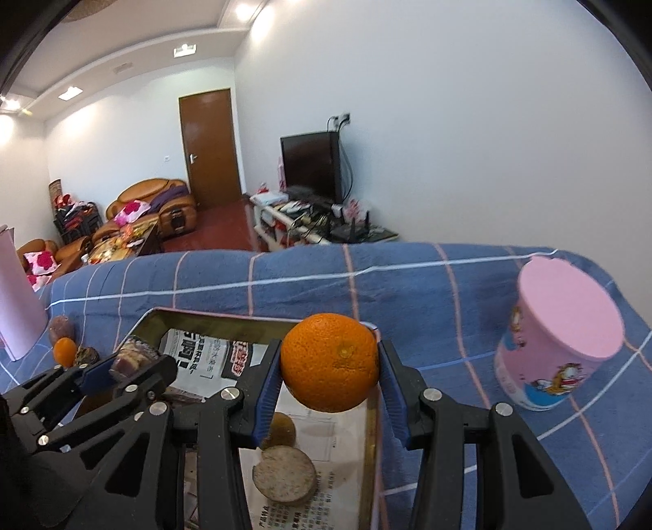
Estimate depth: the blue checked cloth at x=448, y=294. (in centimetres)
It's roughly 20.3 cm from the lens.
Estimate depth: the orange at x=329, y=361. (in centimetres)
It's roughly 9.3 cm from the lens.
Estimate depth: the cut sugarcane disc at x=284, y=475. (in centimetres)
It's roughly 9.6 cm from the lens.
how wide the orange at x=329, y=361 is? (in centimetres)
I'd estimate 4.0 cm.
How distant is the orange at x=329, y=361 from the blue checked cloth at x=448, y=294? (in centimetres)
About 15.3 cm.
